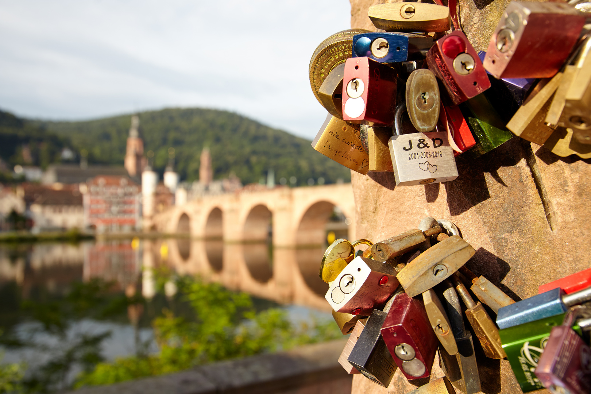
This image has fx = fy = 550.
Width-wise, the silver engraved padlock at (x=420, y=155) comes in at 40 mm.
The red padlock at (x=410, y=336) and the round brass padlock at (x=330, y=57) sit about 175 mm from each other.
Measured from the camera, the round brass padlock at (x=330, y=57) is 346 mm away.
